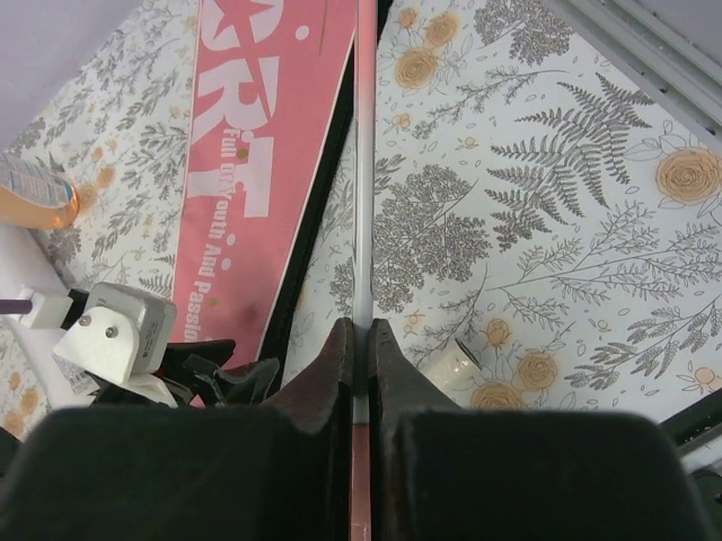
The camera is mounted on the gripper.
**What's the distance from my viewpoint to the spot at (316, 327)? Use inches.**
The z-distance from the camera to the spot at (316, 327) is 15.7 in.

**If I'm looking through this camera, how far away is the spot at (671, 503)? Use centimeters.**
The range from the camera to the spot at (671, 503) is 3.0 cm.

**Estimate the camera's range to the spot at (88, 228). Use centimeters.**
The spot at (88, 228) sits 53.1 cm from the camera.

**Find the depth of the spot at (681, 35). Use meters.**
Along the camera's viewing axis, the spot at (681, 35) is 0.323 m out.

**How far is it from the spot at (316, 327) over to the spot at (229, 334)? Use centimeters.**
The spot at (229, 334) lies at a distance from the spot at (316, 327) of about 8.1 cm.

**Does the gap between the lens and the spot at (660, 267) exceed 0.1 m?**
Yes

